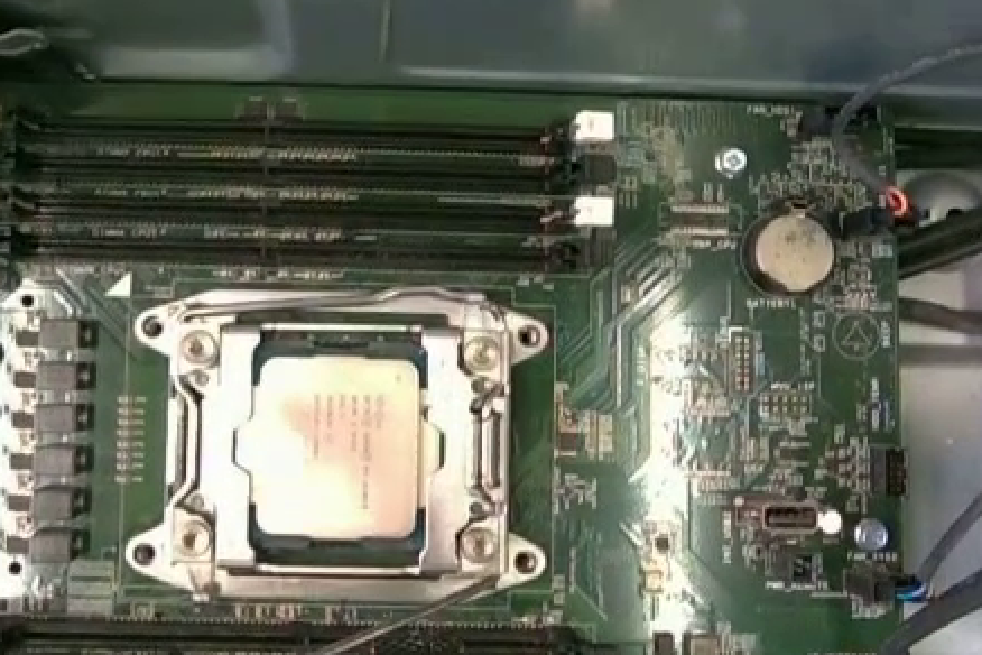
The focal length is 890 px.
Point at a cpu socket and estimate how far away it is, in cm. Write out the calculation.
Position in the image: (337, 449)
Opposite edges: (170, 443), (508, 446)
Size in pixels = √((508 - 170)² + (446 - 443)²) = 338 px
Real size ≈ 8.2 cm
Depth = focal length × real size / size in pixels = 890 × 8.2 / 338 = 21.6 cm
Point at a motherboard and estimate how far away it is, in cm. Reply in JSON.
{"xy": [153, 389], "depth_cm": 22.1}
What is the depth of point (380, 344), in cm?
22.0
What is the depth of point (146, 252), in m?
0.22
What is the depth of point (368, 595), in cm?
21.7
